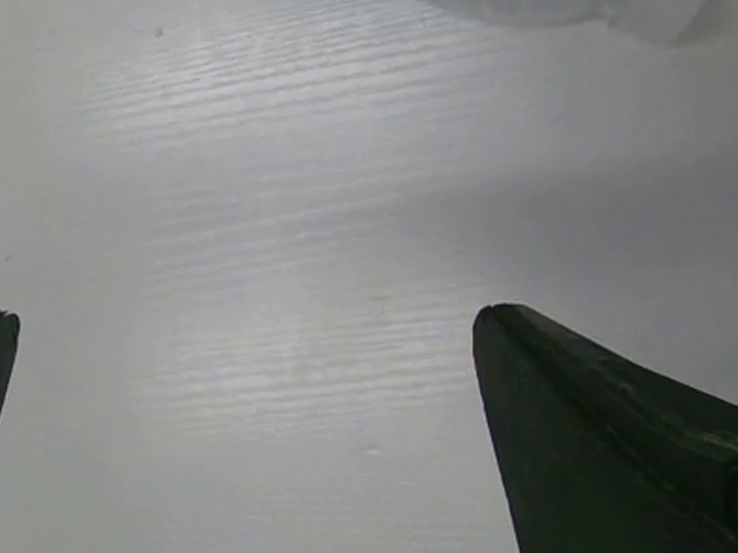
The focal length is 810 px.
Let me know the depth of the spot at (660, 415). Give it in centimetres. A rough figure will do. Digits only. 10
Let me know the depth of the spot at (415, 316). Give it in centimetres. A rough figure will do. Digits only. 30
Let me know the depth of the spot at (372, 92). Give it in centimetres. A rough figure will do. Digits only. 28
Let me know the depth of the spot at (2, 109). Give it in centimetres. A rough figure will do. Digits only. 31
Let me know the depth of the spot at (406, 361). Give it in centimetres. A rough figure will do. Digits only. 30
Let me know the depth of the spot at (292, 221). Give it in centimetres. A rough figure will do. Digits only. 30
